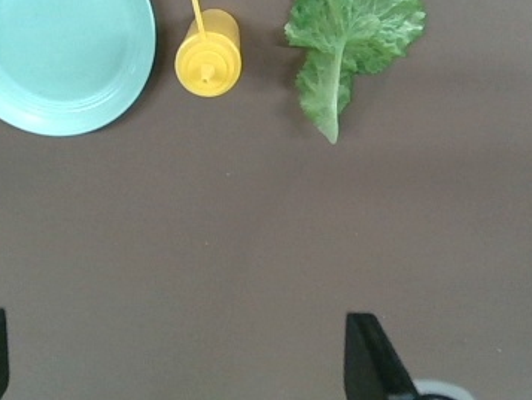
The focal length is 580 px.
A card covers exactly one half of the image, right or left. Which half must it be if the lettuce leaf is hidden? right
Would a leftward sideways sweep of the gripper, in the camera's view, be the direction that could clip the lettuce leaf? no
